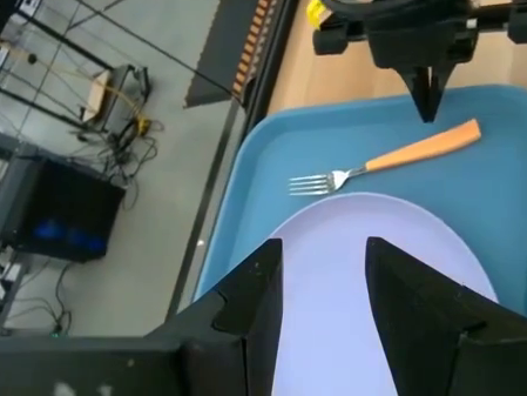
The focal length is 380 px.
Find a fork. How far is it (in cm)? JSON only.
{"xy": [455, 138], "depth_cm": 35.1}
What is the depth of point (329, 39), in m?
0.317
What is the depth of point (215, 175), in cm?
206.3
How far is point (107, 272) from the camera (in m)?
2.404
